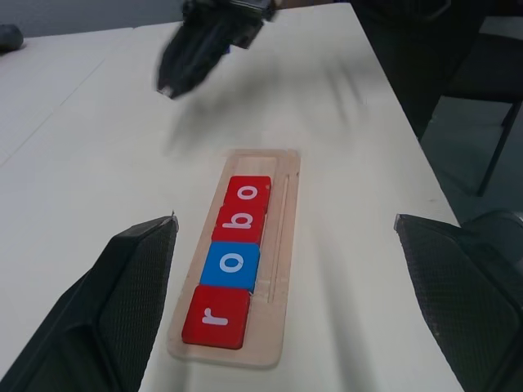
If the small blue block at [231, 261] and the wooden tray at [260, 351] were each packed in a box cut exactly to size, which box would the small blue block at [231, 261] go into, the smaller box or the bigger box?
=> The smaller box.
Which would be less likely to stick out past the edges of a small coaster if placed on it, the wooden tray at [260, 351] or the small blue block at [231, 261]?
=> The small blue block.
